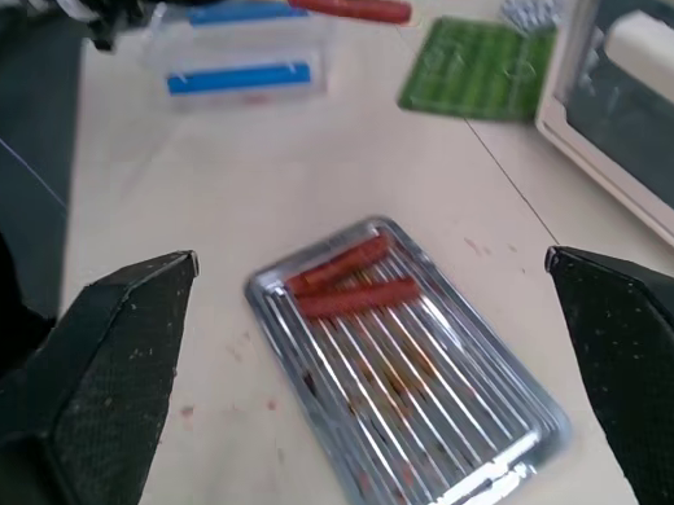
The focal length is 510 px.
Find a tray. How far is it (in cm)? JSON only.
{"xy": [484, 462], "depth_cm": 30.8}
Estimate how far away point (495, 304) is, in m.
0.380
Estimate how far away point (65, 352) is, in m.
0.063
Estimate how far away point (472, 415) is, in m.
0.327
